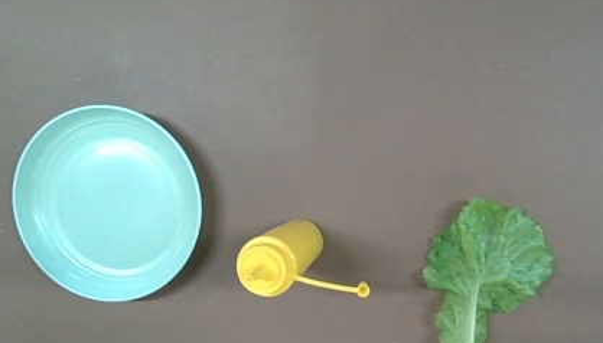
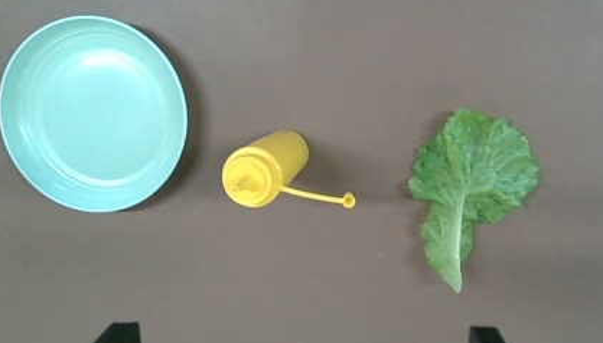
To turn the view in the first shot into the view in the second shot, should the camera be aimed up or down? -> Down
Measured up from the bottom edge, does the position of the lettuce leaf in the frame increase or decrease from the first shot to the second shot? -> Increase
